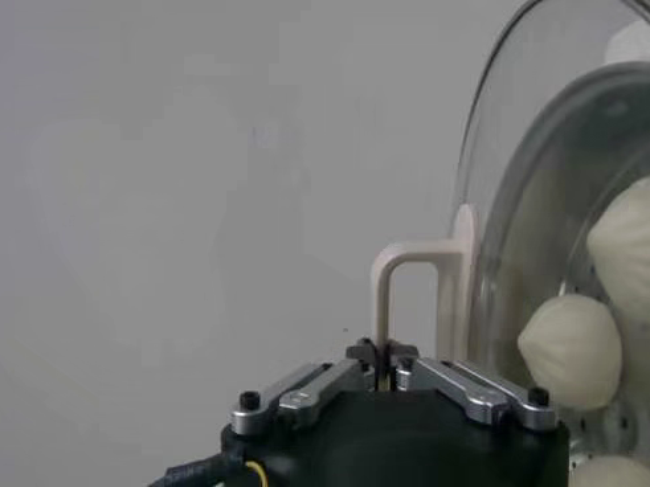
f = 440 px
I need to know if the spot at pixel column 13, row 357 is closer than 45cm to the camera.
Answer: no
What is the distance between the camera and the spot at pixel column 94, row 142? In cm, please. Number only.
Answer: 55.5
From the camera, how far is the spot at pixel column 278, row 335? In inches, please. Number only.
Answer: 21.8
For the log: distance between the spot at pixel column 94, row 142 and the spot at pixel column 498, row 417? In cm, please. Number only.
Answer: 56.4
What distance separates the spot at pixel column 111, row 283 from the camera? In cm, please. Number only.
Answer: 56.9
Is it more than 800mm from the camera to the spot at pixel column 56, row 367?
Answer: no
